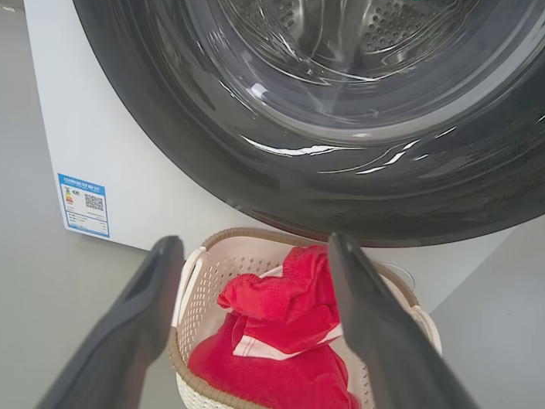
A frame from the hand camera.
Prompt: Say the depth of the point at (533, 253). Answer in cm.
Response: 83.2 centimeters.

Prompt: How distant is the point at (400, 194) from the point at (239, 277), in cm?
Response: 20.2 centimeters.

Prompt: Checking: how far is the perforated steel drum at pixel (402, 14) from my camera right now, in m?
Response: 0.346 meters.

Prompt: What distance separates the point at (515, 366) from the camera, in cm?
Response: 62.2 centimeters.

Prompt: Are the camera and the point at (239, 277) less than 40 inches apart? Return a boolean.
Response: True

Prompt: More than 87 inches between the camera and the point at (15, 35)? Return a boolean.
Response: False

